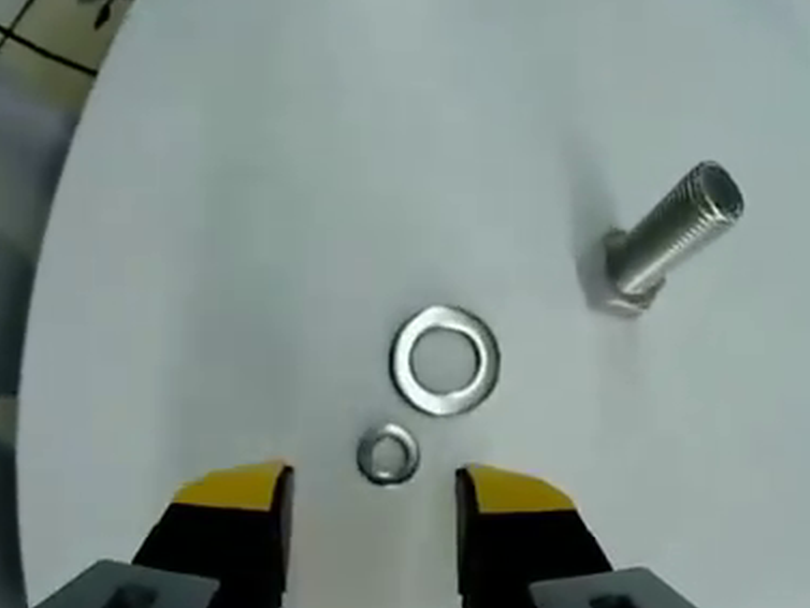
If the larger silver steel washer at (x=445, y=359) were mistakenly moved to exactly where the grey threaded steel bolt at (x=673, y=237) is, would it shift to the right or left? right
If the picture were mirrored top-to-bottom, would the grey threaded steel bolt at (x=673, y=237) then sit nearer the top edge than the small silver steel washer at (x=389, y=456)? no
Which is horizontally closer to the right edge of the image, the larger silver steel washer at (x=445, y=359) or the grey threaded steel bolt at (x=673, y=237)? the grey threaded steel bolt
